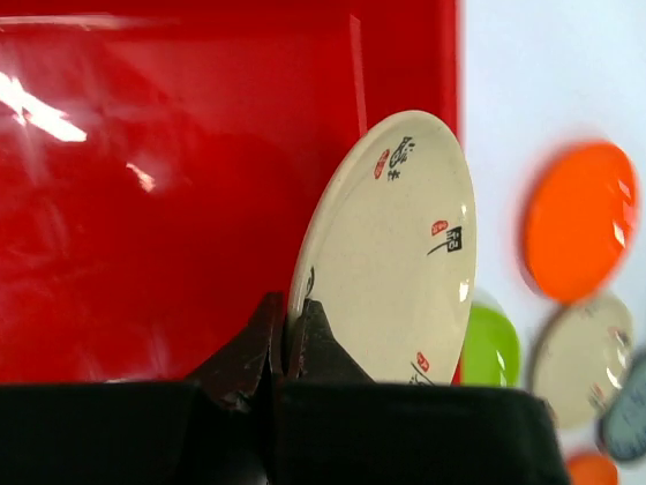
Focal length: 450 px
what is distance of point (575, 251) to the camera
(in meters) 0.436 m.
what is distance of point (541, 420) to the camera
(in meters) 0.033 m.
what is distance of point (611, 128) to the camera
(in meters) 0.437 m.
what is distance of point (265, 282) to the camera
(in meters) 0.299 m.
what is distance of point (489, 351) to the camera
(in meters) 0.404 m.
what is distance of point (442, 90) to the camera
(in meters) 0.247 m.
